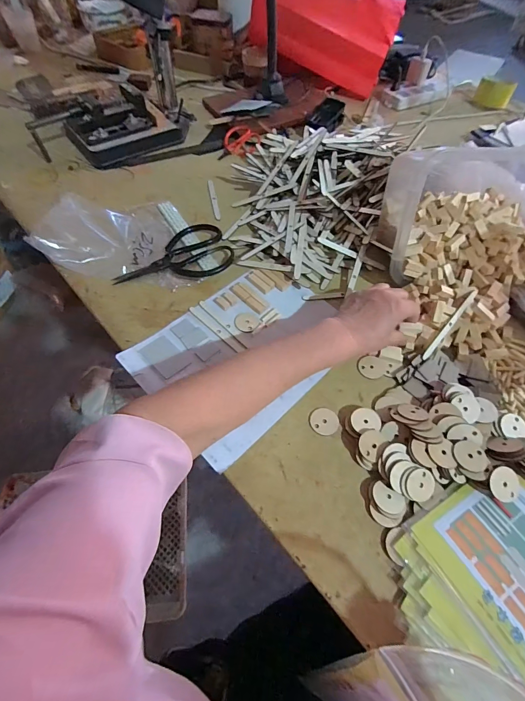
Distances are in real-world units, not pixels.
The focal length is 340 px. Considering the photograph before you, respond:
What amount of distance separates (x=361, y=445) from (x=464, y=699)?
21.5 centimetres

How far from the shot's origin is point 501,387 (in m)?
0.433

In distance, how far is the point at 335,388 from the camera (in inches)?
17.04

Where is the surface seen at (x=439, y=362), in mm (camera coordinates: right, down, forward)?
(233, 16, 447)

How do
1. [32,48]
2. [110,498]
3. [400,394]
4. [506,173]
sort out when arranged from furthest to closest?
[32,48] → [506,173] → [400,394] → [110,498]

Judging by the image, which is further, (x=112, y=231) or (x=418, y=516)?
(x=112, y=231)

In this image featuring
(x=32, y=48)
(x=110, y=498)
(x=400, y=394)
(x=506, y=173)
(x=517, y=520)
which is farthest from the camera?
(x=32, y=48)

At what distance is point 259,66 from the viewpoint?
883 mm

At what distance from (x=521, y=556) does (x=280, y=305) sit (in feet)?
1.273

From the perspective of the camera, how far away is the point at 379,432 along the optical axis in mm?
389

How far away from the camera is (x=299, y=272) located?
0.503 metres

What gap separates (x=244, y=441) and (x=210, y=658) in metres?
0.255

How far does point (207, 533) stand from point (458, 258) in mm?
1004

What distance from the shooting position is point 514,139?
2.549ft

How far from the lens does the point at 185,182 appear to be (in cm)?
68.2

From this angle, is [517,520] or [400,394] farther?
[400,394]

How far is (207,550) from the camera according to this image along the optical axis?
1027mm

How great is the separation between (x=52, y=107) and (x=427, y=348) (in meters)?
0.947

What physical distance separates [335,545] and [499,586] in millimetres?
150

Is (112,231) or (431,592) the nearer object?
(431,592)

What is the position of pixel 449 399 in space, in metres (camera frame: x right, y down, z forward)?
(0.220, 0.058, 0.399)

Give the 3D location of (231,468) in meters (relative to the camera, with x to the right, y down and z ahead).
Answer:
(-0.035, 0.129, 0.373)

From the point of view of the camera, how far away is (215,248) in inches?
21.99
